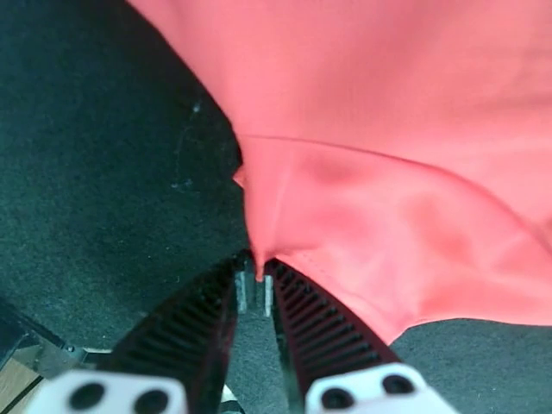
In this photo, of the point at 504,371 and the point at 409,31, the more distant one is the point at 504,371.
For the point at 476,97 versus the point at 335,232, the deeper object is the point at 335,232.
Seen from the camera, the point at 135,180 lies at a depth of 6 inches.
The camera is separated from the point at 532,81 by 5 inches.
